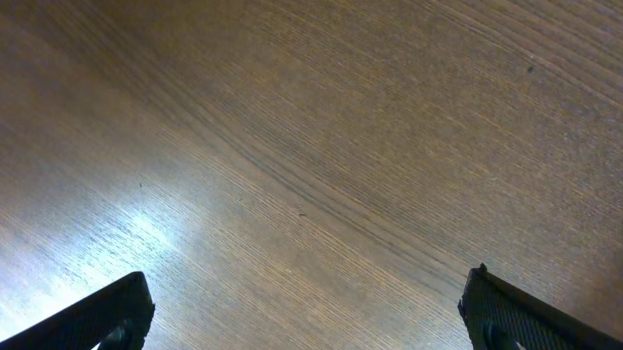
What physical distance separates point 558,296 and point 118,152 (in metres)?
0.38

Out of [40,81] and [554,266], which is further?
[40,81]

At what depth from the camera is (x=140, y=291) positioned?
90mm

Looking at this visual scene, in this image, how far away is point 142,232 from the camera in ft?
0.99

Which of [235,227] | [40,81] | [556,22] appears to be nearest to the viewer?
[556,22]

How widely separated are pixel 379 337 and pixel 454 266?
0.08 metres

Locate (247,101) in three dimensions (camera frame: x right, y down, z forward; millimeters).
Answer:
(-52, -60, 266)

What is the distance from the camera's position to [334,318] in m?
0.27

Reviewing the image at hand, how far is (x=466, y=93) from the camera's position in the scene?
22.7cm

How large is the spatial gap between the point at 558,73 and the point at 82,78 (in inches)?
15.36

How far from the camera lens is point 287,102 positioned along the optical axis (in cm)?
25.8

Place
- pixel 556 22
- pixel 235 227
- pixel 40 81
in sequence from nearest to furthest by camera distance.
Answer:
pixel 556 22 < pixel 235 227 < pixel 40 81

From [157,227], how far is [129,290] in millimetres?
234

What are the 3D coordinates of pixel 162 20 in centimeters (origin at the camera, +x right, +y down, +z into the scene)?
(-12.9, -13.3, 27.7)

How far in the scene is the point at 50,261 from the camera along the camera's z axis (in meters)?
0.33

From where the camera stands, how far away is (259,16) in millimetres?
257

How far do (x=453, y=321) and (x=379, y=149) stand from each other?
141mm

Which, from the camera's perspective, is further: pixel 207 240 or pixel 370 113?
pixel 207 240

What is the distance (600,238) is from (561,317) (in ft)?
0.68

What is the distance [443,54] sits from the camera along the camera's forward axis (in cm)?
22.8

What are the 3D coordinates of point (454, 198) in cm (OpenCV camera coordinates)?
(10.4, 1.7, 23.6)

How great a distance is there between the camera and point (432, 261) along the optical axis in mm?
243

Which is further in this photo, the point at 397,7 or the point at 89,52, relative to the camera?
the point at 89,52
